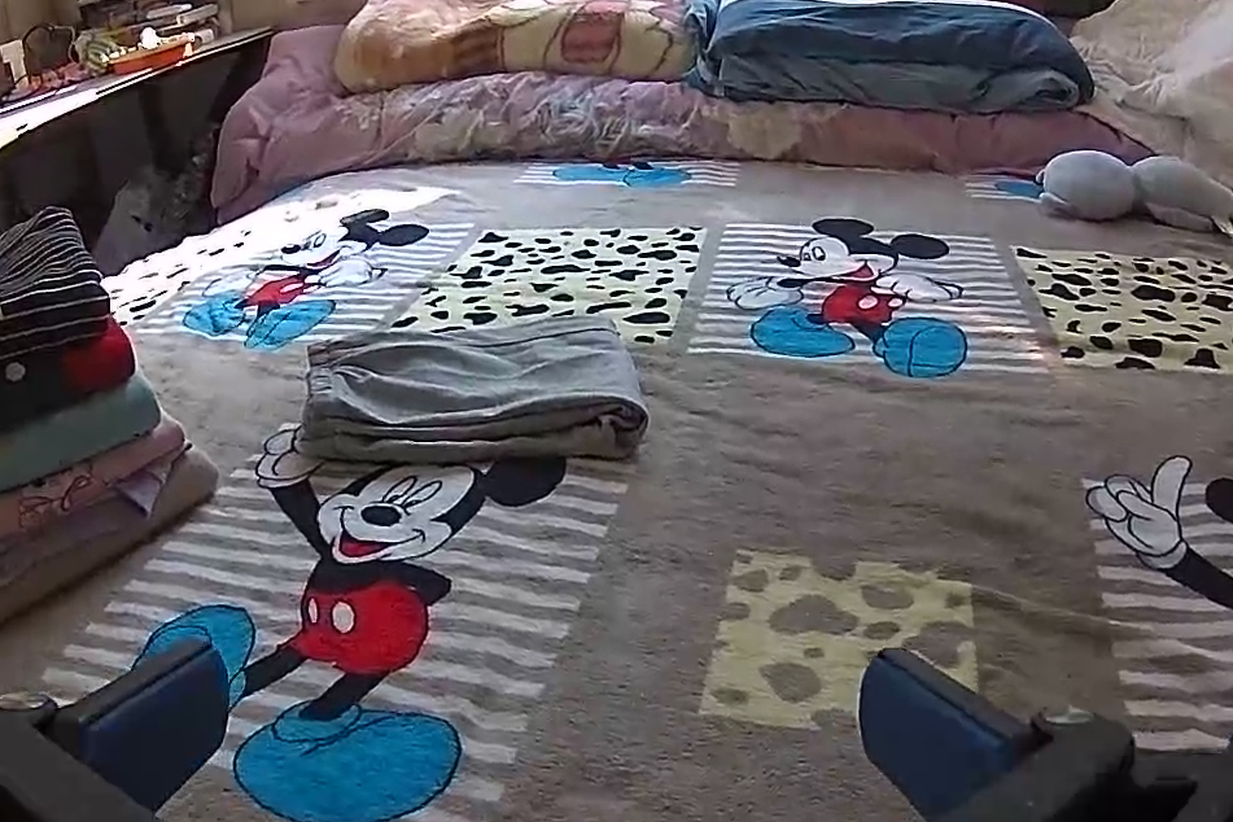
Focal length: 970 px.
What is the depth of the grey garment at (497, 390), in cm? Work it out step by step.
Real size ≈ 24.2 cm
Edge pixels: (307, 396), (639, 386)
Apparent size = √((639 − 307)² + (396 − 386)²) = 332 px
Distance from the camera = focal length × real size ÷ apparent size = 970 × 24.2 ÷ 332 = 70.7 cm
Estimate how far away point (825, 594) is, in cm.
51.6
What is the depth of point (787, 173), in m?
1.221
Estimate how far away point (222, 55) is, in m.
1.909
